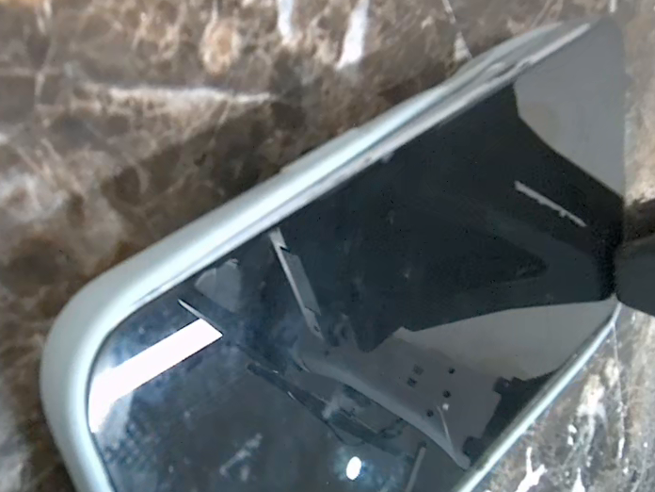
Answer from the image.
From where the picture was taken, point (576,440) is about 19.7 cm away.
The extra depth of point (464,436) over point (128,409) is 6.2 cm.
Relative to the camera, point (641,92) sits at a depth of 21.7 cm.
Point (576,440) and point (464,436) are 7.0 cm apart.
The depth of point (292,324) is 10.2 cm.
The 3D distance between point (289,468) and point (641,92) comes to 16.7 cm.
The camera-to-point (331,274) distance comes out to 10.9 cm.
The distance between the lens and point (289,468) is 10.2 cm.
